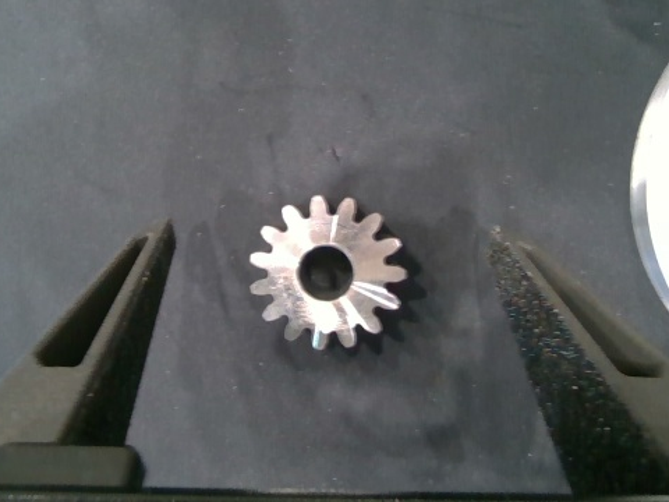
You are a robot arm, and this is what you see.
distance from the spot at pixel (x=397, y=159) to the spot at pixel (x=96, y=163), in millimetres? Around 99 mm.
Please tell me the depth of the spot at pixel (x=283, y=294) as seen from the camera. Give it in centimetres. Around 12.4 cm.
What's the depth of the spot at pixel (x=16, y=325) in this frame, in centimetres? Around 15.0 cm.
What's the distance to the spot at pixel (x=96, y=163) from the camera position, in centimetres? Around 14.5 cm.
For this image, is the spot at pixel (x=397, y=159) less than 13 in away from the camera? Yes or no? Yes.
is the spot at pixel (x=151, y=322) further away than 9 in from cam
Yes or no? No.
